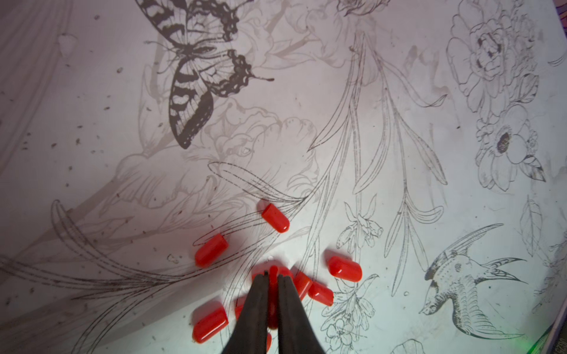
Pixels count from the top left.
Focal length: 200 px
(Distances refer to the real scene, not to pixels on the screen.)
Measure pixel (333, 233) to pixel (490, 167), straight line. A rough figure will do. 18 centimetres
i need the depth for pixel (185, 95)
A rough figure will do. 11 centimetres
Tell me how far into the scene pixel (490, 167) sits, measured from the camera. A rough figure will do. 19 centimetres
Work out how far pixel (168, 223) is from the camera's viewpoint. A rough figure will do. 10 centimetres
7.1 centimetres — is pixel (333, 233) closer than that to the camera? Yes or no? No
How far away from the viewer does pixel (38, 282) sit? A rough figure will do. 9 centimetres
